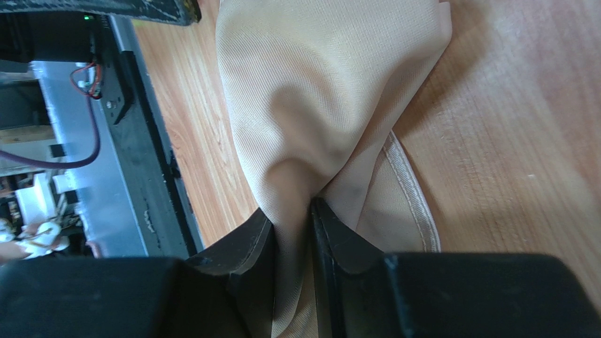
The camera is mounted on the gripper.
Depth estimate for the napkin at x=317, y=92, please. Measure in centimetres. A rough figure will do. 10 cm
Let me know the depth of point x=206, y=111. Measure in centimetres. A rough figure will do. 22 cm
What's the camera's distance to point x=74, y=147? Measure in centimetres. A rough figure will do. 60 cm
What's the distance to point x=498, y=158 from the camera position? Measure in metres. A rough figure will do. 0.10 m
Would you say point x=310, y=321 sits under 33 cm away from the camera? Yes
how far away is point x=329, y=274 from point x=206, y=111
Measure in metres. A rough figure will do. 0.19 m
